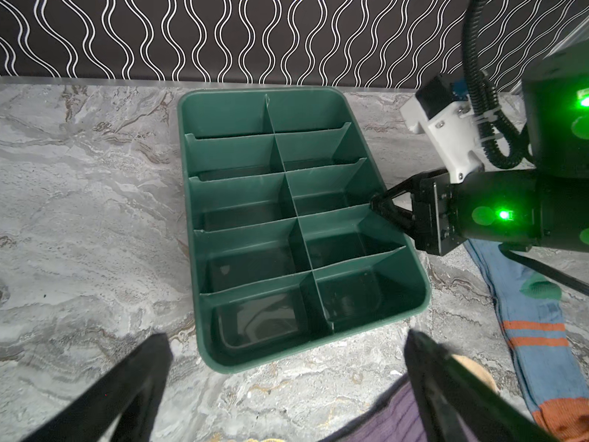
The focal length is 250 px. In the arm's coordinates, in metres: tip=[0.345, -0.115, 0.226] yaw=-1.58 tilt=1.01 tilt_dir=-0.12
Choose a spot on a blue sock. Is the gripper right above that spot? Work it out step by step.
Blue sock: pixel (538, 332)
Going straight down, the gripper lands at: (259, 359)
Offset right in the picture ~ 0.392 m
Offset up in the picture ~ 0.031 m
Picture right, in the arm's axes = (cos(yaw), sin(yaw)) = (cos(-1.58), sin(-1.58)) = (-0.009, -1.000)
Picture up, in the arm's axes = (-sin(yaw), cos(yaw)) = (1.000, -0.009)
Move = offset right * picture right + offset up * picture up = 0.392 * (-0.009, -1.000) + 0.031 * (1.000, -0.009) = (0.027, -0.392) m
Goal = tip + move = (0.345, -0.115) + (0.027, -0.392) = (0.372, -0.507) m
Distance to move = sqrt(0.027**2 + (-0.392)**2) = 0.393 m
Lined up (within 0.02 m)? 0.393 >= 0.02, so no
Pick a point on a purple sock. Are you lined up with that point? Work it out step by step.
Purple sock: pixel (393, 417)
Going straight down, the gripper lands at: (259, 359)
Offset right in the picture ~ 0.152 m
Offset up in the picture ~ -0.050 m
Picture right, in the arm's axes = (cos(yaw), sin(yaw)) = (cos(-1.58), sin(-1.58)) = (-0.009, -1.000)
Picture up, in the arm's axes = (-sin(yaw), cos(yaw)) = (1.000, -0.009)
Move = offset right * picture right + offset up * picture up = 0.152 * (-0.009, -1.000) + (-0.050) * (1.000, -0.009) = (-0.051, -0.152) m
Goal = tip + move = (0.345, -0.115) + (-0.051, -0.152) = (0.294, -0.267) m
Distance to move = sqrt((-0.051)**2 + (-0.152)**2) = 0.160 m
Lined up (within 0.02 m)? 0.160 >= 0.02, so no
